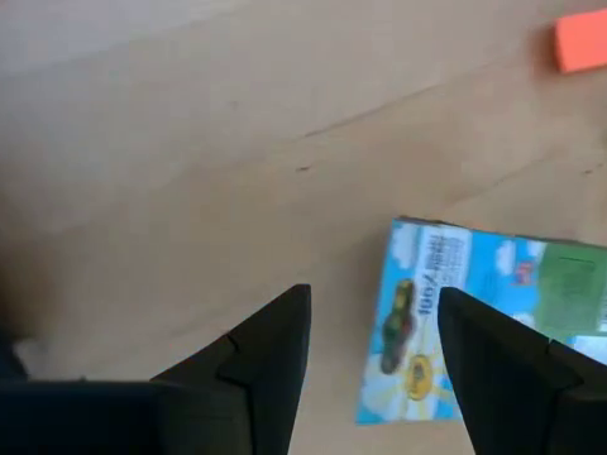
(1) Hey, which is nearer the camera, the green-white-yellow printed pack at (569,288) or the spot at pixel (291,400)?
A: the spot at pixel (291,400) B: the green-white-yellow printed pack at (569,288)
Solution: A
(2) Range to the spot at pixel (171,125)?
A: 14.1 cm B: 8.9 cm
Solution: A
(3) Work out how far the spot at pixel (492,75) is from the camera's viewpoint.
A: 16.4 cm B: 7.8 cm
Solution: A
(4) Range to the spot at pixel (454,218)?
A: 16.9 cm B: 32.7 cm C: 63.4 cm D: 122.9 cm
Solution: A
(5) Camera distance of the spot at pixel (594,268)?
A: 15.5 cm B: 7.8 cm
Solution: A
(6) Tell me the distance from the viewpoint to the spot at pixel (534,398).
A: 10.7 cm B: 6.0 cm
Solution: B
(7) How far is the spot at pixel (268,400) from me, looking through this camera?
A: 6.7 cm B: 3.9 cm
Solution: A
